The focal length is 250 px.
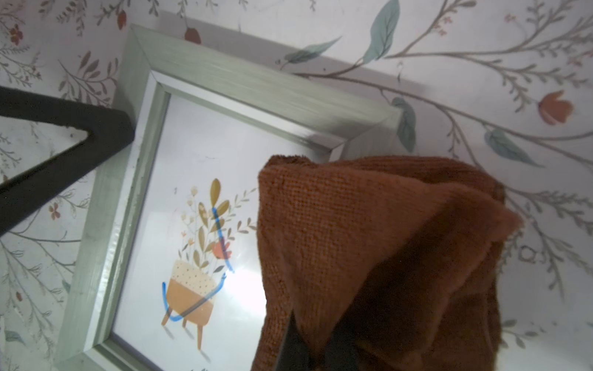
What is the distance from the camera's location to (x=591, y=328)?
8.7cm

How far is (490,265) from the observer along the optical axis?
0.298ft

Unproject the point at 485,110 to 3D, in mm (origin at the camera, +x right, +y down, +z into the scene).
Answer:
(78, -29, 95)

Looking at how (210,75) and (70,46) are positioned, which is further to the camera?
(70,46)

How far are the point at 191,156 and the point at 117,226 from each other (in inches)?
2.62

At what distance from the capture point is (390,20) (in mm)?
107

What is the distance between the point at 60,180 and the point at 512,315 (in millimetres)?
198

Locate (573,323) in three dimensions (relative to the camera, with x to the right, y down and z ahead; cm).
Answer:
(10.8, 5.0, 8.8)

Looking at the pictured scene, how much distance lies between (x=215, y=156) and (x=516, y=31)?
148 millimetres

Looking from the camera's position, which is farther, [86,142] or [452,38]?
[86,142]

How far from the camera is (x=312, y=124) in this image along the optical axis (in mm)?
123

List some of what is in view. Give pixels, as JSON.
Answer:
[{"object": "cloth", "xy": [386, 230]}]

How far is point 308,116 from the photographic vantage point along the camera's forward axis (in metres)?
0.123

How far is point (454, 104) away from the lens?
9.9 cm

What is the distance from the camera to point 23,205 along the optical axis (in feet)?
0.347

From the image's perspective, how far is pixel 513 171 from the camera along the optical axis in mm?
93

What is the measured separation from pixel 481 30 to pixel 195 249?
0.173 m

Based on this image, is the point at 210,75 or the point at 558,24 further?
the point at 210,75
